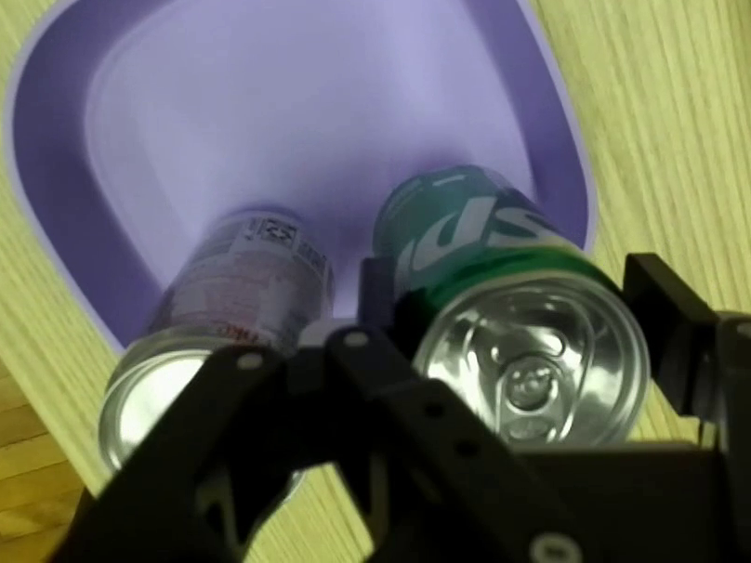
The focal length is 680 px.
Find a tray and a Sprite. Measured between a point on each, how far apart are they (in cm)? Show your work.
Tray: pixel (299, 58), depth ~ 24.9 cm
Sprite: pixel (531, 343), depth ~ 15.3 cm
Gap in the image plane ~ 10.9 cm
Depth gap = 24.9 - 15.3 = 9.6 cm
Total distance = sqrt(gap in the image plane**2 + depth gap**2) = sqrt(10.9**2 + 9.6**2) = 14.5 cm
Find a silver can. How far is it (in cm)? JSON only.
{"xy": [250, 290], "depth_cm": 20.1}
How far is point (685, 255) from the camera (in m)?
0.279
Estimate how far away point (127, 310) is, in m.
0.259
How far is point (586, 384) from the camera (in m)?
0.154
